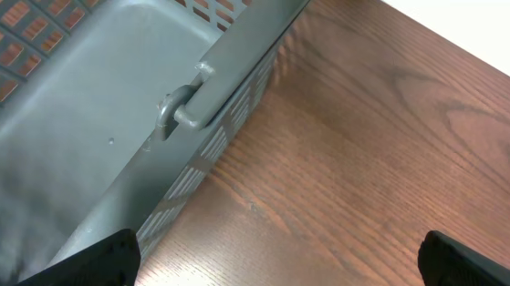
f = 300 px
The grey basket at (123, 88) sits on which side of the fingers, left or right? left
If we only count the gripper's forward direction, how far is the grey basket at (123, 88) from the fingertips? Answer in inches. about 11.7 inches
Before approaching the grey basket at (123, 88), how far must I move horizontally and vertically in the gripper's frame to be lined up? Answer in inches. 7.7 inches left; 1.2 inches down
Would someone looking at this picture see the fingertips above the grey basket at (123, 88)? no
